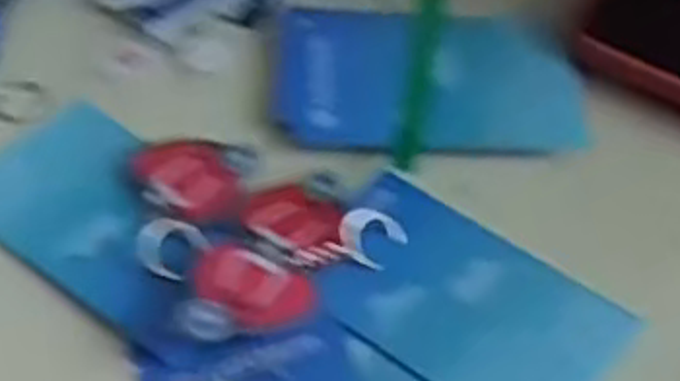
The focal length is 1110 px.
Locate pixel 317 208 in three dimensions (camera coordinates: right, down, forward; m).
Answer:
(-0.010, 0.008, 0.479)

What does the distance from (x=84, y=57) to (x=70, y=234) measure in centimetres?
10.5

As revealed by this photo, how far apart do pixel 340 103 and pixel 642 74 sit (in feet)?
0.488

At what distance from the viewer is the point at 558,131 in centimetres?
52.8

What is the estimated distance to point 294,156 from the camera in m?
0.500

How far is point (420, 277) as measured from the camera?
457 mm

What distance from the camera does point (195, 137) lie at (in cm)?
50.7

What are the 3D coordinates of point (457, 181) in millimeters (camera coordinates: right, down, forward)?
(56, -4, 528)

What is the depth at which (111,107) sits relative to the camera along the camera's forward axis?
1.687 feet

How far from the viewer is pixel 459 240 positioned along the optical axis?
0.472 m

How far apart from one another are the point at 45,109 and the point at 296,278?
0.155 meters

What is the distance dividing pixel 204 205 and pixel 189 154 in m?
0.032

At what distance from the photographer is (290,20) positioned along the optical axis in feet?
1.835

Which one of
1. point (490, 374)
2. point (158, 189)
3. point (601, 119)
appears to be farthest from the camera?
point (601, 119)

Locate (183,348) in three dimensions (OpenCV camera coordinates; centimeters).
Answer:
(-5.9, 6.0, 42.0)

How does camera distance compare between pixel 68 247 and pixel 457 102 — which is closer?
pixel 68 247

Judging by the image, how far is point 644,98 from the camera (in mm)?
534

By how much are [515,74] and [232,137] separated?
144mm

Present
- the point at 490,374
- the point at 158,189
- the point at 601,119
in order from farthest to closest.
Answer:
the point at 601,119 > the point at 158,189 > the point at 490,374

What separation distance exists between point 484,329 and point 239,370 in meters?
0.098

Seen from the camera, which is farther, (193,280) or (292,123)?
(292,123)

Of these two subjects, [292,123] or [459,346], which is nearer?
[459,346]

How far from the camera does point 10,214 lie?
0.472 meters
